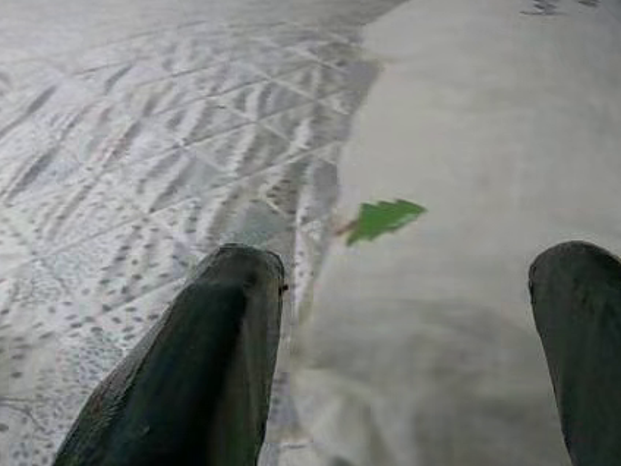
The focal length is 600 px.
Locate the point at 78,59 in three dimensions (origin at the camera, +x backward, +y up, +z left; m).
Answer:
(-0.901, 0.255, 0.339)

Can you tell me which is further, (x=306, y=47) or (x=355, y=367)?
(x=306, y=47)

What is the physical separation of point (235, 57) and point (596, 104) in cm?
63.3

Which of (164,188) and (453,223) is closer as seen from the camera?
(453,223)

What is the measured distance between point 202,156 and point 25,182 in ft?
0.58

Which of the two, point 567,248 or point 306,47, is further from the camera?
point 306,47

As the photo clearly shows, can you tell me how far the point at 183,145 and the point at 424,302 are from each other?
442mm

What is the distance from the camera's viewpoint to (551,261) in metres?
0.10

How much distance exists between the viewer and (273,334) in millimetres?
97

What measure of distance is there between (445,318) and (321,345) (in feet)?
0.23

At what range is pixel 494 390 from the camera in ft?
0.95

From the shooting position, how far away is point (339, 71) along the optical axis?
834 mm

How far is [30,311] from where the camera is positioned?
1.550ft

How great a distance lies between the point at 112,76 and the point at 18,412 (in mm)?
556

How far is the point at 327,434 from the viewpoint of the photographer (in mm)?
313

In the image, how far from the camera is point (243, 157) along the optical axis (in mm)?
650

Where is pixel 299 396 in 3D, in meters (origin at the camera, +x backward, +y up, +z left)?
(-0.335, -0.091, 0.005)

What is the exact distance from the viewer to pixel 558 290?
0.09 m

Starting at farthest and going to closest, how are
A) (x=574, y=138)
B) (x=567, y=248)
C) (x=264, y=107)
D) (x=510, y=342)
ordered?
(x=264, y=107) → (x=574, y=138) → (x=510, y=342) → (x=567, y=248)

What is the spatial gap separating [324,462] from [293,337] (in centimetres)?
7.0

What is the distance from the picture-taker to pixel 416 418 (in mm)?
303

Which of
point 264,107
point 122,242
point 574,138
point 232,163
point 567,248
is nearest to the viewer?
point 567,248

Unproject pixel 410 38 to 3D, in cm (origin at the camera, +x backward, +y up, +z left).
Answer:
(-52.4, 17.4, -9.0)
